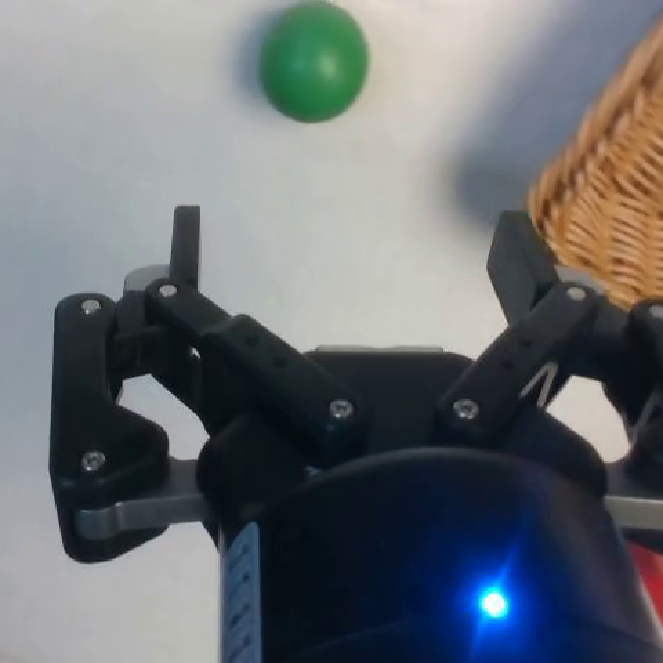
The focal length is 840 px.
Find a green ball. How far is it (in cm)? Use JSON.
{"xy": [314, 55], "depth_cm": 30.6}
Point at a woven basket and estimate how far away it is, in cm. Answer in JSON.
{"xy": [608, 203], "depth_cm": 36.5}
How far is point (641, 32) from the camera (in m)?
0.34
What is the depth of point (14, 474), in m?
0.49
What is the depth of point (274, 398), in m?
0.14
